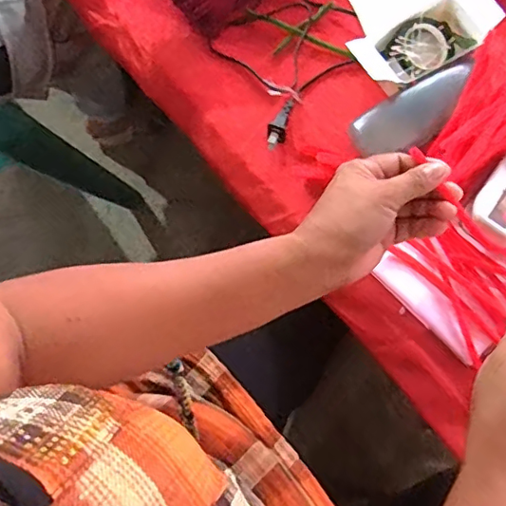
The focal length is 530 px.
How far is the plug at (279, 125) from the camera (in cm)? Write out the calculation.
Opposite edges: (287, 98), (273, 148)
Actual size ≈ 5.1 cm
Size in pixels = sqrt((287 - 273)^2 + (148 - 98)^2) = 52 px
Distance from the camera = focal length * actual size / size in pixels = 530 * 5.1 / 52 = 52.0 cm
